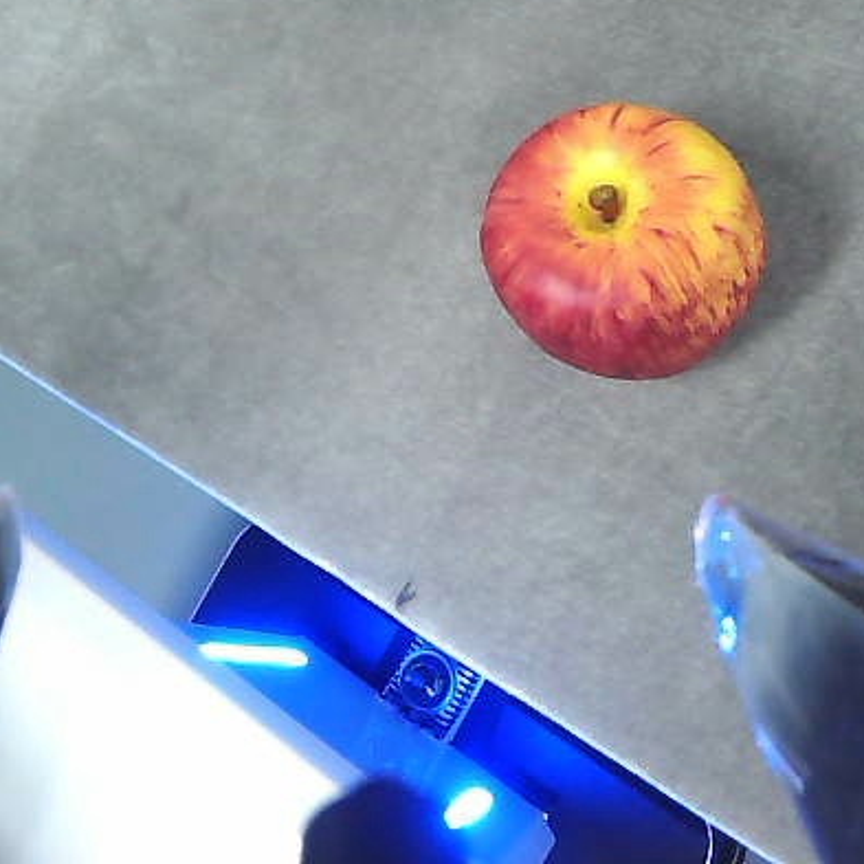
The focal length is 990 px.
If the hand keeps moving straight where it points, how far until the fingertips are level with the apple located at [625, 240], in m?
Still 0.121 m.
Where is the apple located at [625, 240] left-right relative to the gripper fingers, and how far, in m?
I'd say 0.064 m right.
